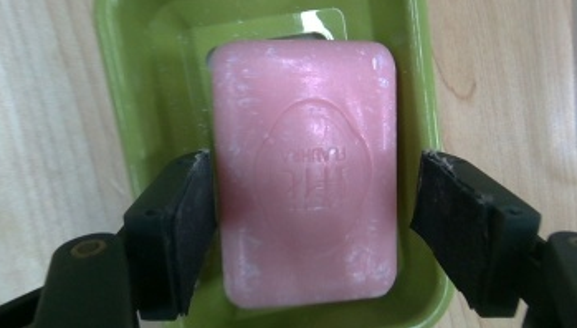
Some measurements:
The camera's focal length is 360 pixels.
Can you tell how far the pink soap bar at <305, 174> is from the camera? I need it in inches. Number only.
3.5
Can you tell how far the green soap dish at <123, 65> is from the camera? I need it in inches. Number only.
3.8
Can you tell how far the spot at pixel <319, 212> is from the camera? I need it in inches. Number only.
3.8
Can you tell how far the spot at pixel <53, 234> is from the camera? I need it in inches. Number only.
5.2
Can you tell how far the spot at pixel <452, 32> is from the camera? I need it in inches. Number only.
5.5
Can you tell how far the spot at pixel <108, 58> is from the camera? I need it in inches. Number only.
3.8
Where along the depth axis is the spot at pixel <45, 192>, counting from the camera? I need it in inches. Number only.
5.2
